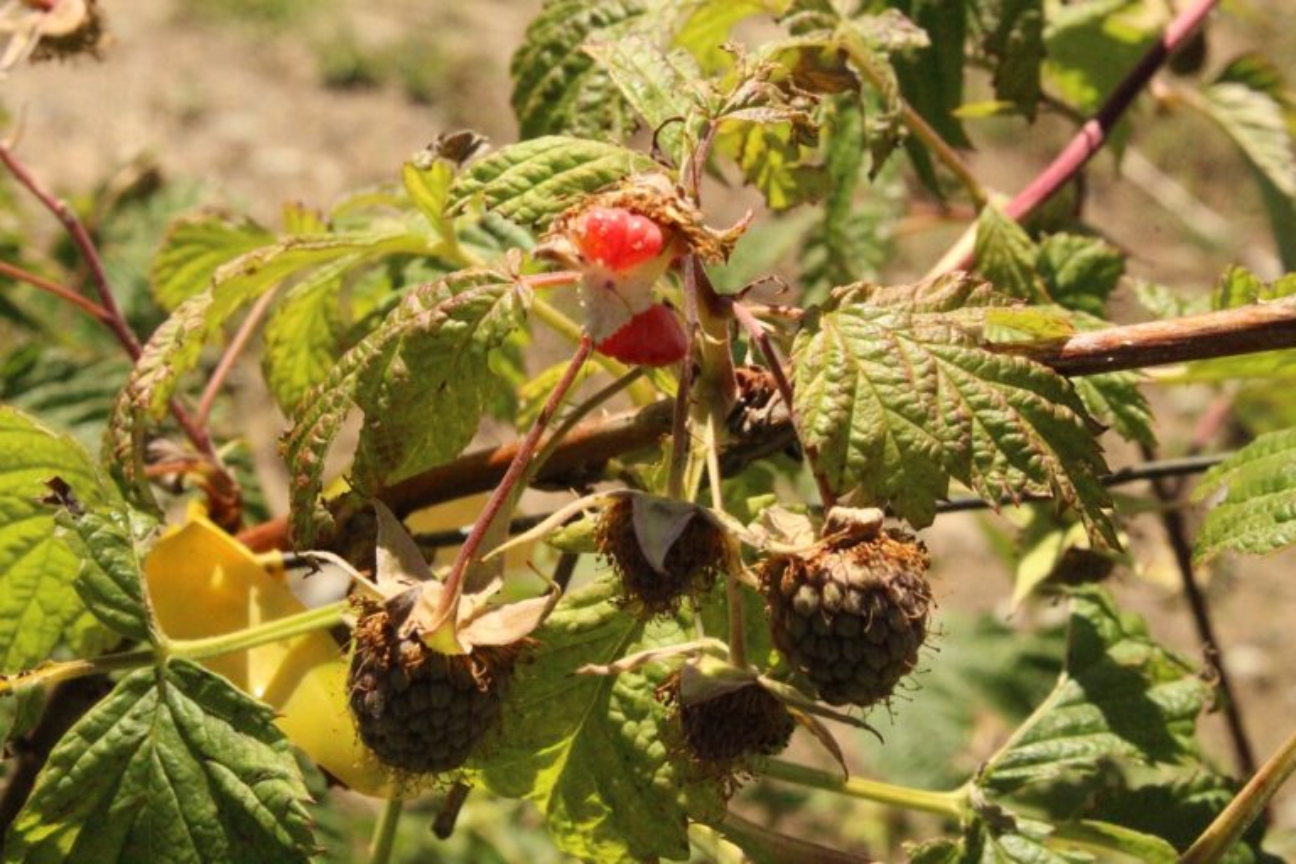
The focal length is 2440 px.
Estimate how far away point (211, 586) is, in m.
0.305
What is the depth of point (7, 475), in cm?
29.5
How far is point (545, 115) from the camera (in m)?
0.322
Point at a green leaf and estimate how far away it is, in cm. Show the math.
Pixel: (939, 405)
Edge pixels: (797, 341), (1104, 490)
Size in pixels = √((1104 - 797)² + (490 - 341)²) = 341 px
Real size ≈ 3.6 cm
Distance from the camera = focal length · real size / size in pixels = 2440 · 3.6 / 341 = 25.8 cm
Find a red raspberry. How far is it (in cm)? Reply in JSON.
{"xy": [648, 340], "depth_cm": 25.5}
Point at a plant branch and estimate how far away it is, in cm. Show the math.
Pixel: (653, 417)
Edge pixels: (240, 535), (1295, 316)
Size in pixels = √((1295 - 240)² + (535 - 316)²) = 1077 px
Real size ≈ 11.8 cm
Distance from the camera = focal length · real size / size in pixels = 2440 · 11.8 / 1077 = 26.7 cm
